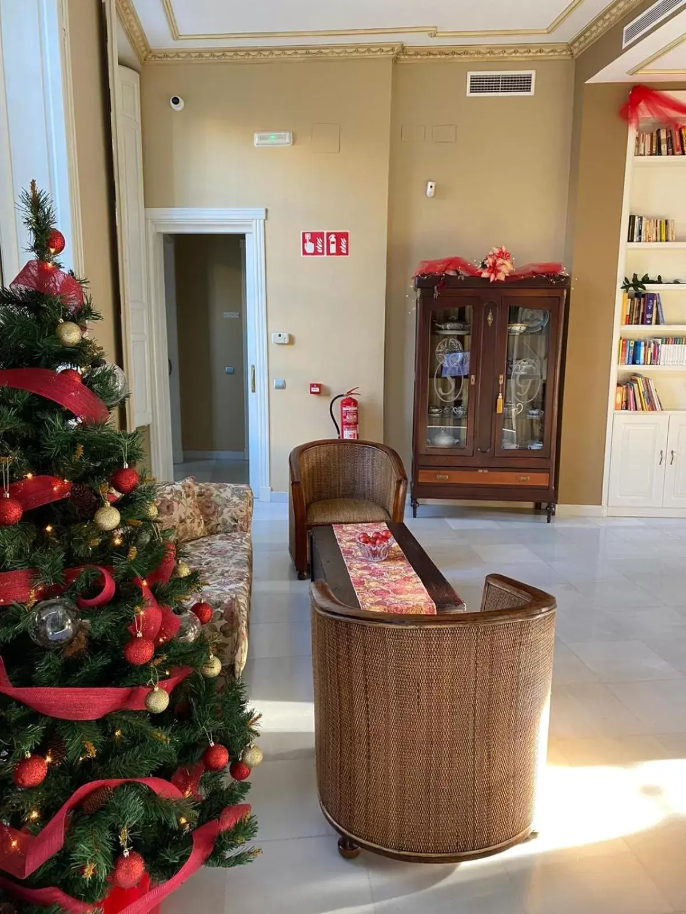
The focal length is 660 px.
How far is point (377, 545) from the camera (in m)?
3.090
